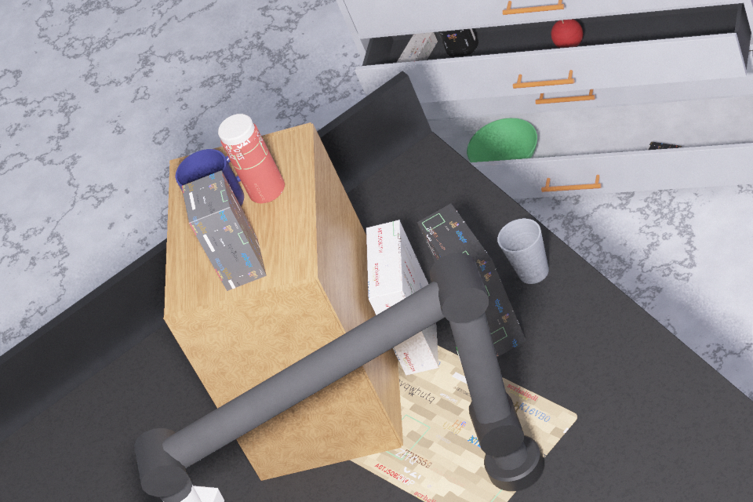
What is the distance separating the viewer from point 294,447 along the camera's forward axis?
3.553m

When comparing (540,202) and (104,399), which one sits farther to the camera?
(540,202)

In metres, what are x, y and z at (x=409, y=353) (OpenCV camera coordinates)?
(0.055, 0.172, 3.625)

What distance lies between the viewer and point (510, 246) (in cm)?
371.0

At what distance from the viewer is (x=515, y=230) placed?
12.146 ft

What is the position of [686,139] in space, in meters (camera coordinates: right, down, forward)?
(0.676, -0.244, 4.695)

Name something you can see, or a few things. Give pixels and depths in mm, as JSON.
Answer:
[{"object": "jar", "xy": [251, 158], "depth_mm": 3337}]

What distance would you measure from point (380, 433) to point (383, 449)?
0.143 ft

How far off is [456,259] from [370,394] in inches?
15.88

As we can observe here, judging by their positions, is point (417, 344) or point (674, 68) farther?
point (674, 68)

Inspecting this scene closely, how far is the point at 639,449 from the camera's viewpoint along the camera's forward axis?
134.26 inches

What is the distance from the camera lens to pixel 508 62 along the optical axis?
14.739 ft

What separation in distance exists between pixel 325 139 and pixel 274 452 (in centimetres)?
67.9

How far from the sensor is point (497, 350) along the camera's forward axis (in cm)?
362.1

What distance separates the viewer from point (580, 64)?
14.617 ft

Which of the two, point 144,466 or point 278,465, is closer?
point 144,466

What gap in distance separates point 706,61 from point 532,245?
0.920 m

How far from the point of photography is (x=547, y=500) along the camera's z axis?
3.401 meters
